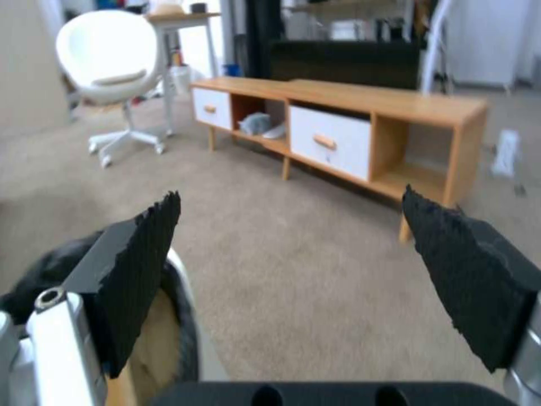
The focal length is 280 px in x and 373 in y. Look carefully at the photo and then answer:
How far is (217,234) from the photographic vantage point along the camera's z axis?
1205 millimetres

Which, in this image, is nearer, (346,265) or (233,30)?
(346,265)

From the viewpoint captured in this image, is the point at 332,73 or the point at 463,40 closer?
the point at 332,73

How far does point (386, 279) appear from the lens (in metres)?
0.930

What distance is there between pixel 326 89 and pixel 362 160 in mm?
398

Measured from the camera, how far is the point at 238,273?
1002 mm

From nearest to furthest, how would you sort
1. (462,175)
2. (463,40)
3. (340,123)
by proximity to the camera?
(462,175) < (340,123) < (463,40)

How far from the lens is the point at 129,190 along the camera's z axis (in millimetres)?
1599

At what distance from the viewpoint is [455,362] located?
695mm

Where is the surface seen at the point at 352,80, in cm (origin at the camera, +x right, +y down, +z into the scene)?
(42.0, -48.4, 141.9)

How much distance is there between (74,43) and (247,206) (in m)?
1.501

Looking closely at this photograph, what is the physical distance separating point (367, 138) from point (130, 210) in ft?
3.880

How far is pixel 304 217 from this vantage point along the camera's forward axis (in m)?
1.261

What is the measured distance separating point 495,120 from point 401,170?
63.03 inches

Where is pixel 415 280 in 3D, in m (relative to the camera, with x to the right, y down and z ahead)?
(0.486, 0.191, 0.921)

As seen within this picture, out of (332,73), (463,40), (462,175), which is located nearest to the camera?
(462,175)

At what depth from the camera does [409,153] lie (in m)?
1.242

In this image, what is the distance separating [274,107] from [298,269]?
0.963 meters

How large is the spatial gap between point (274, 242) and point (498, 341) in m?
1.059

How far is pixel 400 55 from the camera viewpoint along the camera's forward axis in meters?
1.222

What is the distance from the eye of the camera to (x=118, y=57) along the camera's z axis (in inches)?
75.79

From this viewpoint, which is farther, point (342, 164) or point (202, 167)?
point (202, 167)

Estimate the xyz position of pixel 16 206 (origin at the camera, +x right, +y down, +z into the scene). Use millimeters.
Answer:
(-1448, 4, 1541)
